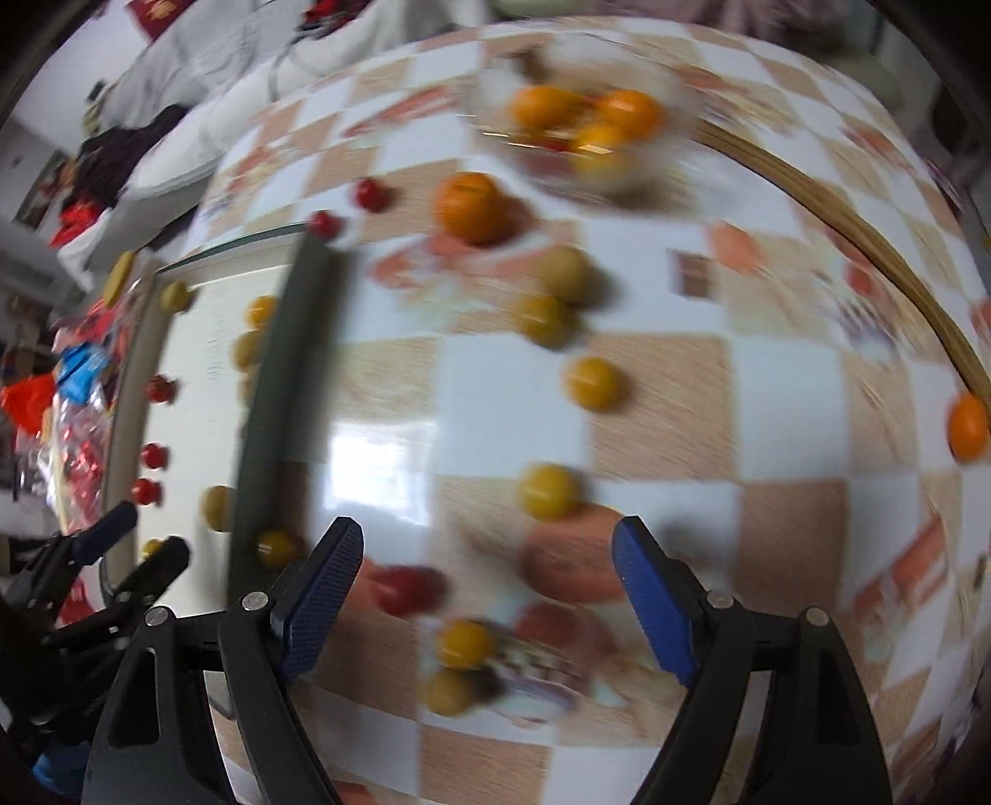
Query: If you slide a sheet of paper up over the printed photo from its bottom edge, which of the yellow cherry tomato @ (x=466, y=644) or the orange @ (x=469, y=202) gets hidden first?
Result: The yellow cherry tomato.
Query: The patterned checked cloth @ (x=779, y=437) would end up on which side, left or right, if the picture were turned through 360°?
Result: Right.
